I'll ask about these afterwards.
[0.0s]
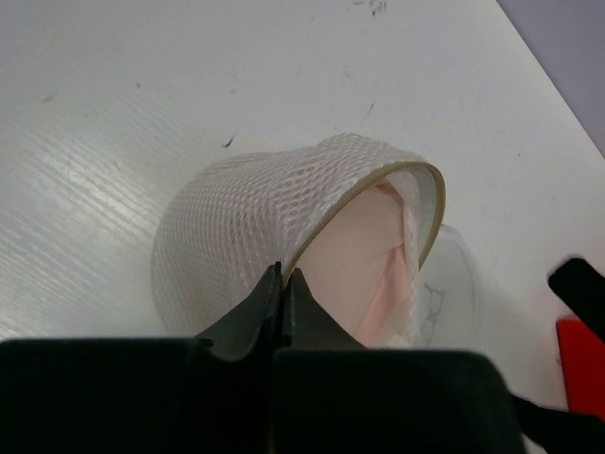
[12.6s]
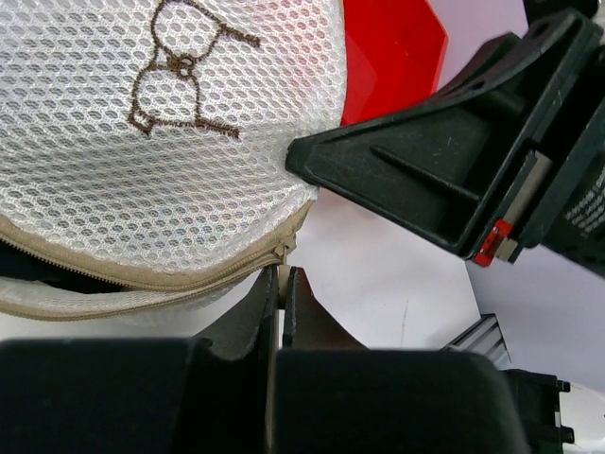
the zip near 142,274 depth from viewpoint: 12.4 centimeters.
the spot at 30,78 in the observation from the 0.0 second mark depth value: 21.7 centimeters.
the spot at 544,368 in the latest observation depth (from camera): 63.6 centimeters.
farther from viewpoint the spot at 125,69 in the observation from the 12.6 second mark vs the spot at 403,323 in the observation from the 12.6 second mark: The spot at 403,323 in the observation from the 12.6 second mark.
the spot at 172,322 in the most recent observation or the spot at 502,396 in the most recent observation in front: The spot at 502,396 in the most recent observation.
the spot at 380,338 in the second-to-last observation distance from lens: 21.9 centimeters.
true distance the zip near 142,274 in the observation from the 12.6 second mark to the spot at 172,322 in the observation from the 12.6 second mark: 17.1 centimeters.
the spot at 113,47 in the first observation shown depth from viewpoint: 24.0 centimeters.
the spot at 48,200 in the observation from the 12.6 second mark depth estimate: 11.7 centimeters.
